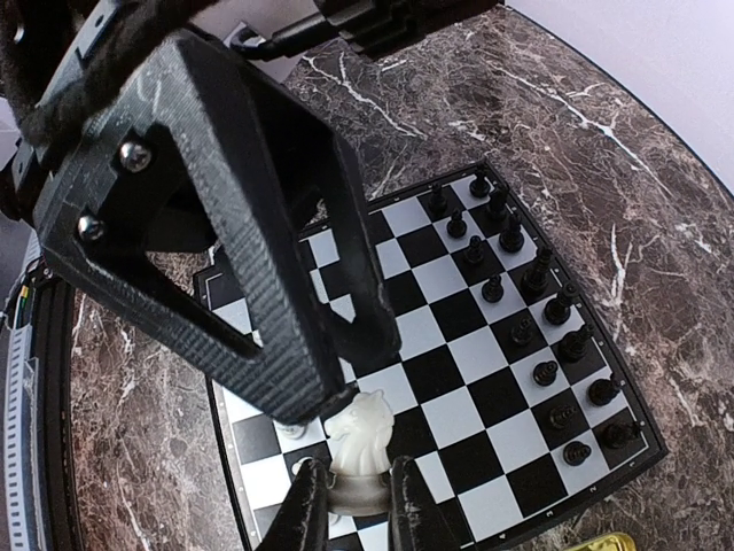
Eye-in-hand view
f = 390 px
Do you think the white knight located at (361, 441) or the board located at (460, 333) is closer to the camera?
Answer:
white knight
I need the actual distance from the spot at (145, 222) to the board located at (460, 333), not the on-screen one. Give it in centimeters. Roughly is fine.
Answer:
22
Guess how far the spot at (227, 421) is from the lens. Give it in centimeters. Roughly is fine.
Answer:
25
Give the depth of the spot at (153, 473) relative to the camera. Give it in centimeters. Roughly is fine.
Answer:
26
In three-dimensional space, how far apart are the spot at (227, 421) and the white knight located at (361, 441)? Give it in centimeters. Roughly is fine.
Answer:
20
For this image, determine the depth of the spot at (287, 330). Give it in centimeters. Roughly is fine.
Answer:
7
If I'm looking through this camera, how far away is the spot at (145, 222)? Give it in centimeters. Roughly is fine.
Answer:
8
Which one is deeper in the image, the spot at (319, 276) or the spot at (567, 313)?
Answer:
spot at (319, 276)
